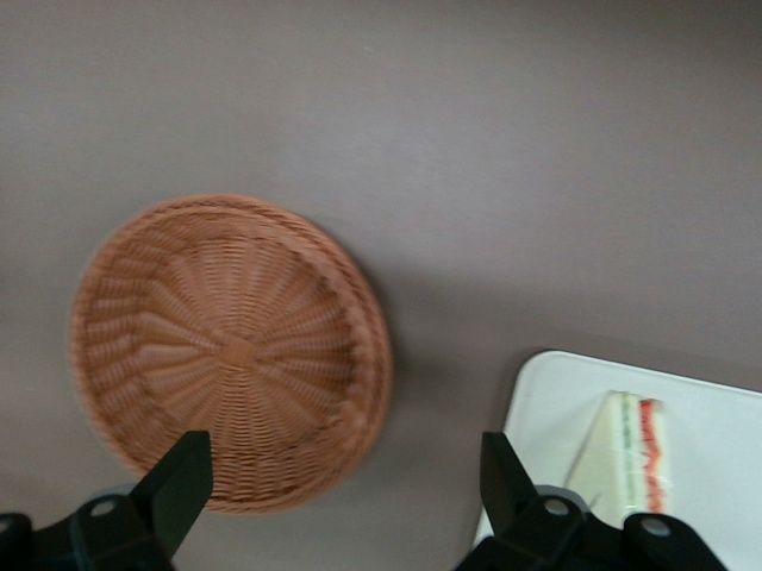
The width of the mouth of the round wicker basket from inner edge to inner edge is 0.273 metres.
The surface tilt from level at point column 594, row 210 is 0°.
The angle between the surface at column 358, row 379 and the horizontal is 58°.
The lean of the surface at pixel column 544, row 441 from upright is 90°.
